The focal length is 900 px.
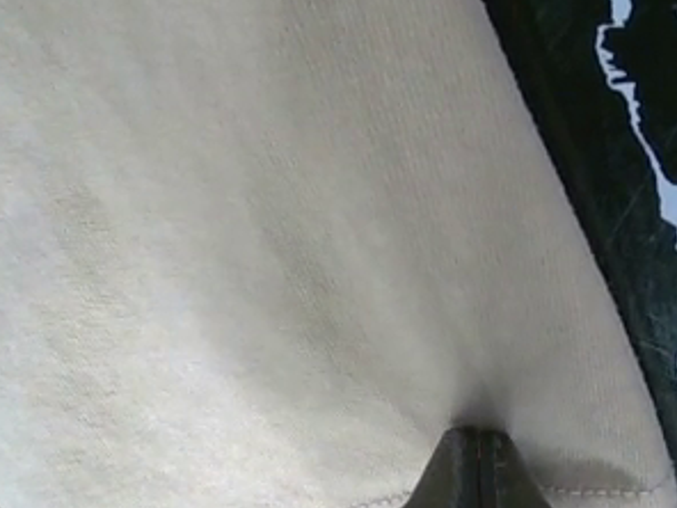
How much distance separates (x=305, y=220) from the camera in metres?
0.126

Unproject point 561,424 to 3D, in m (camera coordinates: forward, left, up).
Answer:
(0.136, -0.035, -0.027)

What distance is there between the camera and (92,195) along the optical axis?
133 millimetres

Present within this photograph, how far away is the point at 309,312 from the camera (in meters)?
0.136

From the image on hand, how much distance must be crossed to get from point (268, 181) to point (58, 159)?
0.029 m

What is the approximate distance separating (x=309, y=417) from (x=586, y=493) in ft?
0.158

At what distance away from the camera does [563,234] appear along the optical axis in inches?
4.62

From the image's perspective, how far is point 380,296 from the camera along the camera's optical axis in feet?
0.429

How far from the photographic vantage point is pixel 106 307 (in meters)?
0.145

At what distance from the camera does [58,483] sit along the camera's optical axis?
0.559 ft

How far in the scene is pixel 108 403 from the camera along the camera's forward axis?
0.157 meters

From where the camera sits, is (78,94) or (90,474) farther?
(90,474)

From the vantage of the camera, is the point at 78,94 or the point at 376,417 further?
the point at 376,417

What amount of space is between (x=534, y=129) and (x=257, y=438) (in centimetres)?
7.5

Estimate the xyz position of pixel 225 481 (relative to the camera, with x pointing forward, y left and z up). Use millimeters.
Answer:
(164, 20, -41)

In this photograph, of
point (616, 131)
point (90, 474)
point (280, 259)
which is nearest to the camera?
point (616, 131)

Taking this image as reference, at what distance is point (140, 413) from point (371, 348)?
0.045 metres

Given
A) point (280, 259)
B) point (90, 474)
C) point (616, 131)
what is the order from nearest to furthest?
point (616, 131) < point (280, 259) < point (90, 474)

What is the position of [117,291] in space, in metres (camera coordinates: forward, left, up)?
(0.143, 0.033, -0.006)

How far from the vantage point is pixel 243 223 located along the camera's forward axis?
0.425 ft

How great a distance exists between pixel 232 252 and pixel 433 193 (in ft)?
0.105

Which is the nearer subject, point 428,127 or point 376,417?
point 428,127
